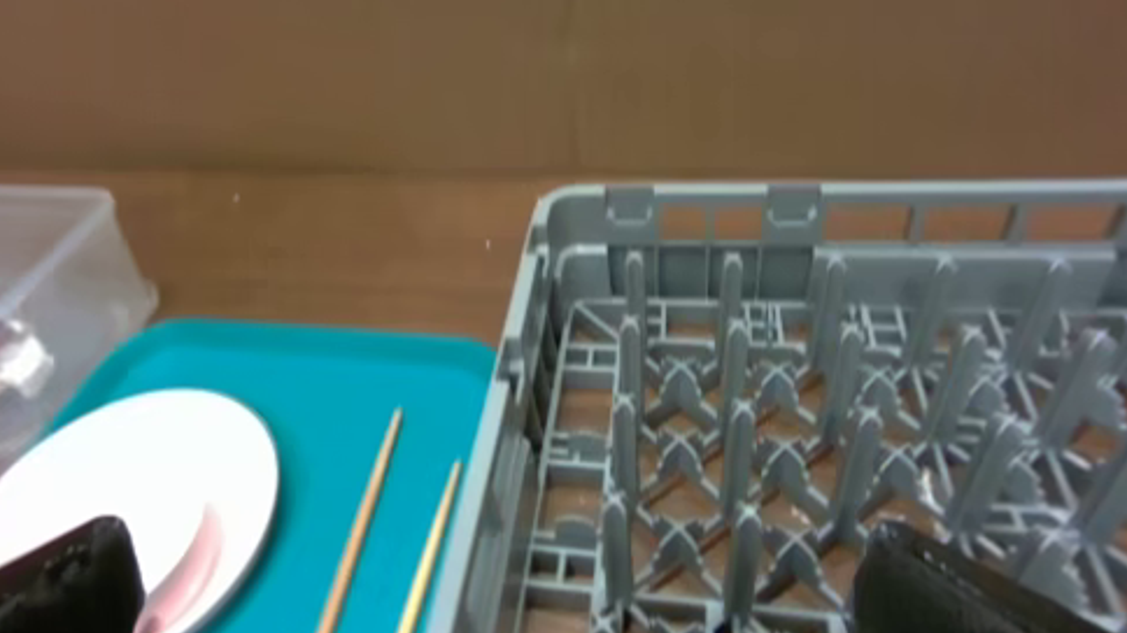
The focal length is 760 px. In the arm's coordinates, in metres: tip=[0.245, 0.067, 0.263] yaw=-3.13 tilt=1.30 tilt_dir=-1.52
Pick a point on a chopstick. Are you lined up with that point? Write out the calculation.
Chopstick: pixel (385, 457)
Going straight down, the gripper lands: below the picture
Error right in the picture ≈ -0.102 m
Error up in the picture ≈ 0.224 m
Picture right, in the arm's axes = (cos(yaw), sin(yaw)) = (cos(-3.13), sin(-3.13)) = (-1.000, -0.012)
Picture up, in the arm's axes = (-sin(yaw), cos(yaw)) = (0.012, -1.000)
Move = error right × picture right + error up × picture up = -0.102 × (-1.000, -0.012) + 0.224 × (0.012, -1.000) = (0.105, -0.223) m
Target = tip + move = (0.245, 0.067) + (0.105, -0.223) = (0.350, -0.156) m
Length of the move = √(0.105² + (-0.223)²) = 0.246 m
Lined up (within 0.02 m)? 0.246 ≥ 0.02, so no
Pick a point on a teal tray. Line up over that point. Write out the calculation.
Teal tray: pixel (327, 380)
Going straight down, the gripper lands: below the picture
Error right in the picture ≈ -0.153 m
Error up in the picture ≈ 0.296 m
Picture right, in the arm's axes = (cos(yaw), sin(yaw)) = (cos(-3.13), sin(-3.13)) = (-1.000, -0.012)
Picture up, in the arm's axes = (-sin(yaw), cos(yaw)) = (0.012, -1.000)
Move = error right × picture right + error up × picture up = -0.153 × (-1.000, -0.012) + 0.296 × (0.012, -1.000) = (0.157, -0.294) m
Target = tip + move = (0.245, 0.067) + (0.157, -0.294) = (0.402, -0.227) m
Length of the move = √(0.157² + (-0.294)²) = 0.333 m
Lined up already (within 0.02 m)? 0.333 ≥ 0.02, so no
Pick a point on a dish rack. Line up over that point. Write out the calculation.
Dish rack: pixel (813, 359)
Going straight down, the gripper lands: below the picture
Error right in the picture ≈ 0.152 m
Error up in the picture ≈ 0.257 m
Picture right, in the arm's axes = (cos(yaw), sin(yaw)) = (cos(-3.13), sin(-3.13)) = (-1.000, -0.012)
Picture up, in the arm's axes = (-sin(yaw), cos(yaw)) = (0.012, -1.000)
Move = error right × picture right + error up × picture up = 0.152 × (-1.000, -0.012) + 0.257 × (0.012, -1.000) = (-0.149, -0.259) m
Target = tip + move = (0.245, 0.067) + (-0.149, -0.259) = (0.096, -0.192) m
Length of the move = √((-0.149)² + (-0.259)²) = 0.299 m
Lined up already (within 0.02 m)? 0.299 ≥ 0.02, so no
